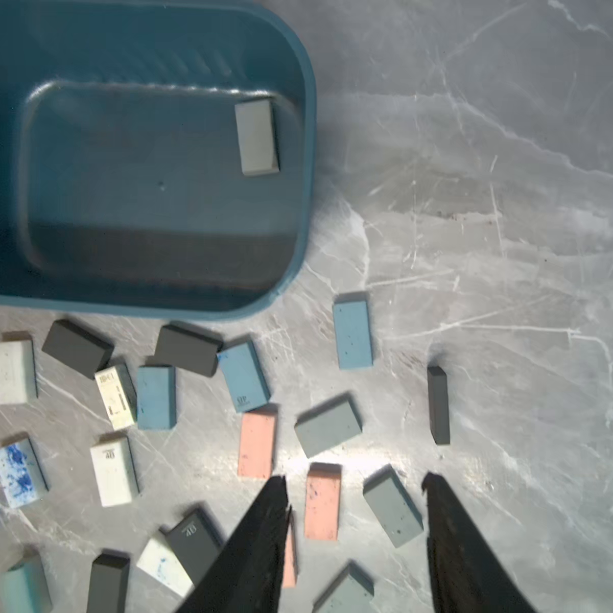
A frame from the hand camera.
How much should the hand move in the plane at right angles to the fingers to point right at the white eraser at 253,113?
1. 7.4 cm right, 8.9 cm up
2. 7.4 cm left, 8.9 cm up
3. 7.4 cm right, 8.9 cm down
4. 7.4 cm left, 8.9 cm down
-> 2. 7.4 cm left, 8.9 cm up
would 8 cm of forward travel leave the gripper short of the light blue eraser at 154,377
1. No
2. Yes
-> 2. Yes
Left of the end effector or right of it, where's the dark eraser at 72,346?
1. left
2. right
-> 1. left
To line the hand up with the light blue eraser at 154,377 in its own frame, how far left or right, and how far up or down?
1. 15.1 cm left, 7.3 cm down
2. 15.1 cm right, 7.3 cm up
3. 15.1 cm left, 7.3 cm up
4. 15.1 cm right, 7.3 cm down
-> 1. 15.1 cm left, 7.3 cm down
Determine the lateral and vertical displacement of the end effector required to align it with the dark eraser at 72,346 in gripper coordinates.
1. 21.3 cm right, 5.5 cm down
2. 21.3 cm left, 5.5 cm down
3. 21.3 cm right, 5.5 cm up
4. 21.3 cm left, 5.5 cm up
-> 2. 21.3 cm left, 5.5 cm down
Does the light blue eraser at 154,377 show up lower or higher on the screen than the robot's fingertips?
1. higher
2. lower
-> 1. higher
